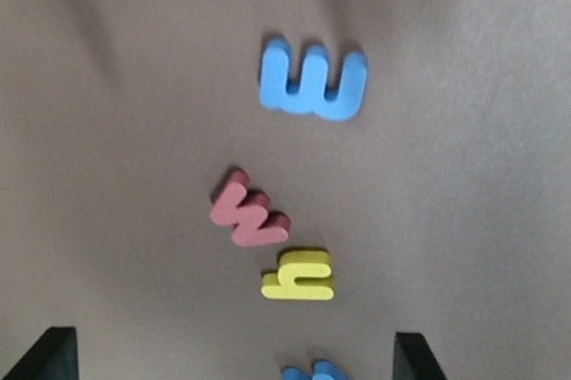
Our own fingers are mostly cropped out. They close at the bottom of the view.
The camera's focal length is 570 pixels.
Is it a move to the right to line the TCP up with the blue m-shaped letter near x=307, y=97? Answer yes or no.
Yes
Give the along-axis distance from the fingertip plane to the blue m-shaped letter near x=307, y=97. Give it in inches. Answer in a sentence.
Looking down the gripper's axis, the fingertips are behind the blue m-shaped letter near x=307, y=97 by 1.8 in.
